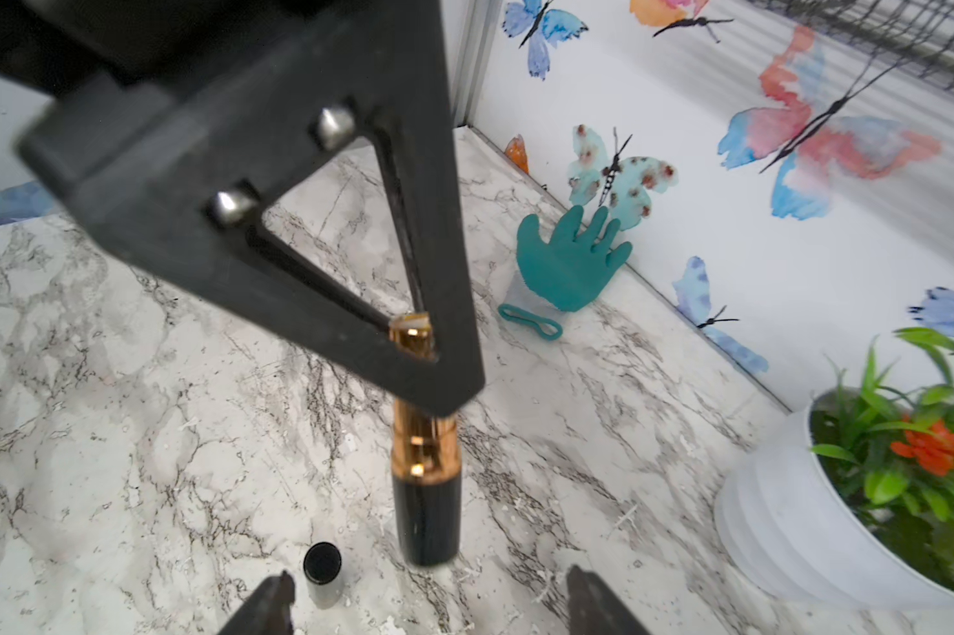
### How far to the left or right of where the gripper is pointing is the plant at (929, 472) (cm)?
Looks like 27.0 cm to the right.

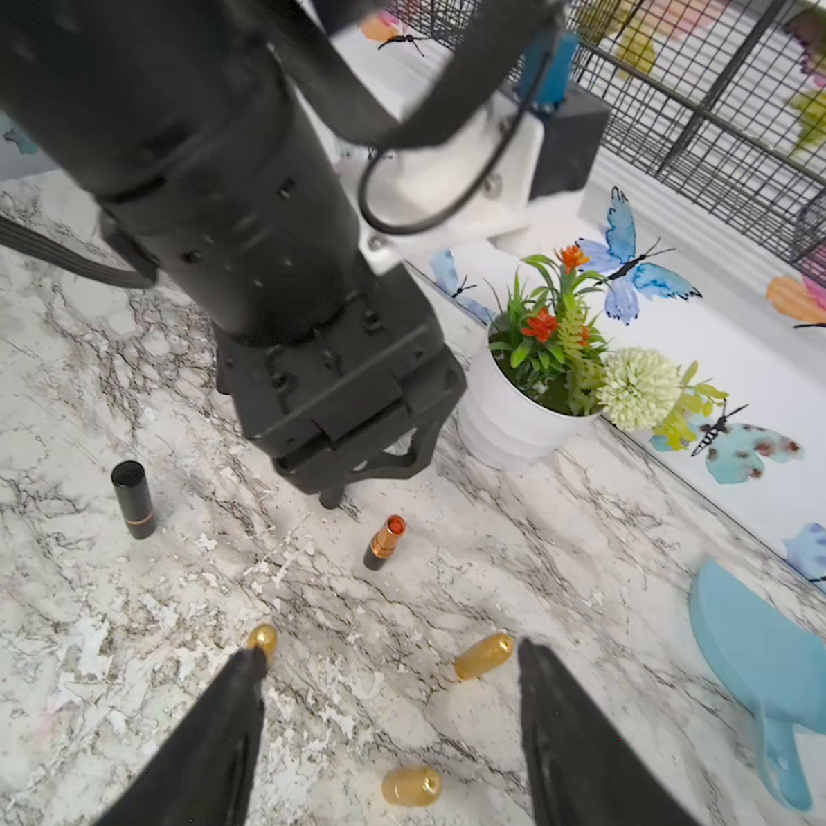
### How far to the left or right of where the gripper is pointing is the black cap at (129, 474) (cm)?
Looks like 16.3 cm to the left.

